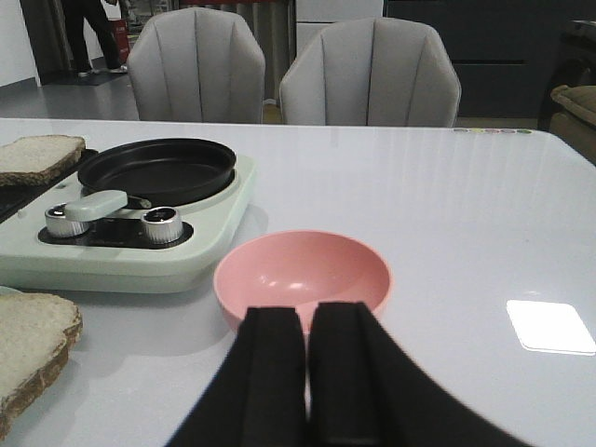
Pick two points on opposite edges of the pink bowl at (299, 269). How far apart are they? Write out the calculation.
Real span ≈ 13.0 cm
Edges: (214, 282), (392, 282)
Apparent span = 392 - 214 = 178 px
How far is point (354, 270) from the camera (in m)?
0.383
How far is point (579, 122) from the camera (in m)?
1.395
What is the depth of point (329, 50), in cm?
128.0
